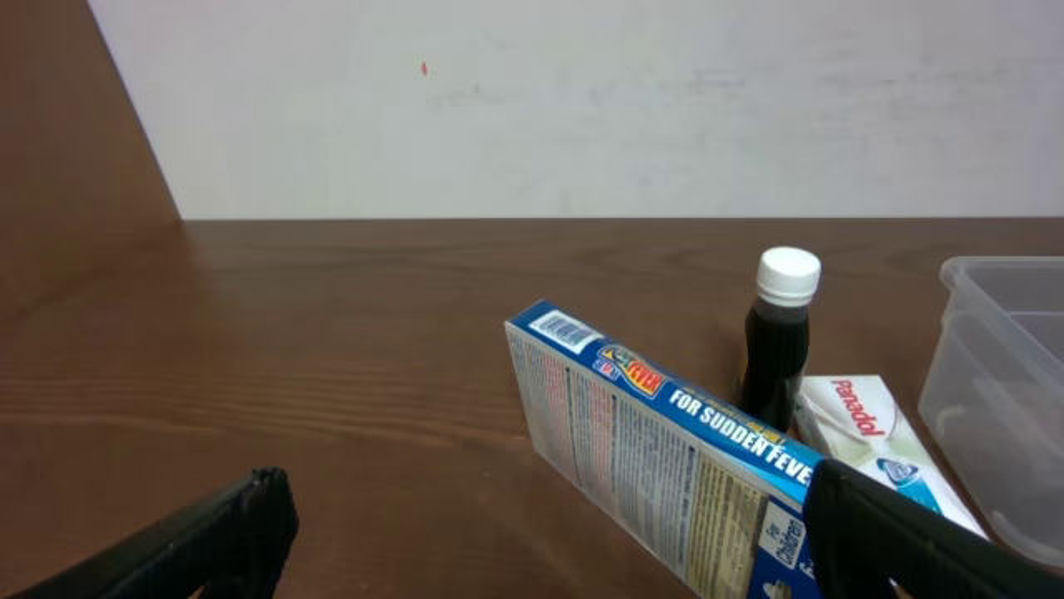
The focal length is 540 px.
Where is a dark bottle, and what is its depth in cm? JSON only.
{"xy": [788, 272], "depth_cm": 27.1}
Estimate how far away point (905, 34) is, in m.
0.483
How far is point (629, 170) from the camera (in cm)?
57.8
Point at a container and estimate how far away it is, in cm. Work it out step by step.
Pixel: (991, 400)
Opposite edges: (991, 258), (991, 526)
Size in pixels = 526 - 258 = 268 px
True size ≈ 13.7 cm
Distance from the camera = focal length · true size / size in pixels = 540 · 13.7 / 268 = 27.6 cm
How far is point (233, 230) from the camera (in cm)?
64.7
